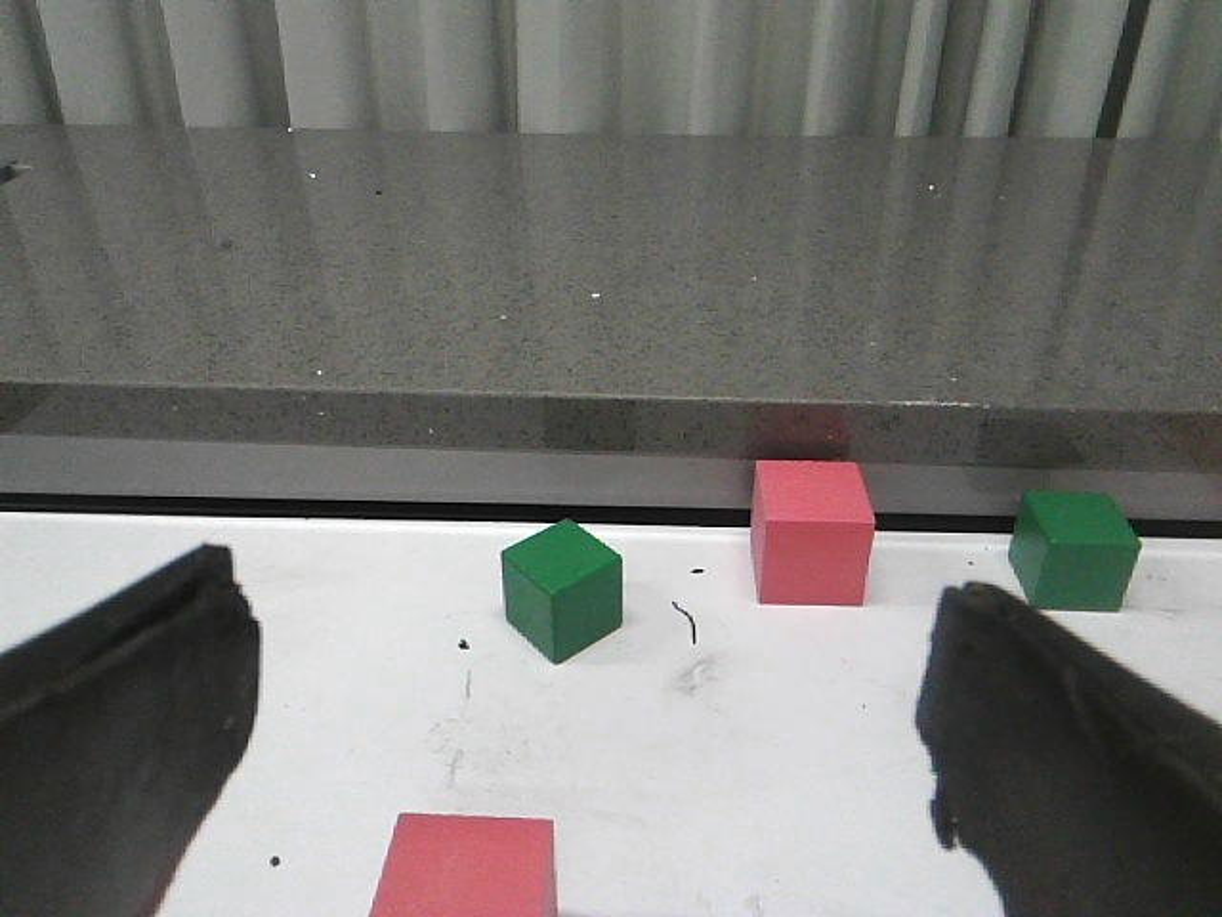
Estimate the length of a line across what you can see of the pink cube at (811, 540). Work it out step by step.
Real size ≈ 8.1 cm
Opposite edges: (810, 602), (814, 460)
Size in pixels = √((814 - 810)² + (602 - 460)²) = 142 px
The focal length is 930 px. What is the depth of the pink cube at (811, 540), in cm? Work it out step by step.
Depth = focal length · real size / size in pixels = 930 · 8.1 / 142 = 53.0 cm
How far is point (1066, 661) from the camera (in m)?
0.08
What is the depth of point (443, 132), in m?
1.11
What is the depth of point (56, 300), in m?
0.68
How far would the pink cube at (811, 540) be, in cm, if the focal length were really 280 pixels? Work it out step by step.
Depth = focal length · real size / size in pixels = 280 · 8.1 / 142 = 16.0 cm
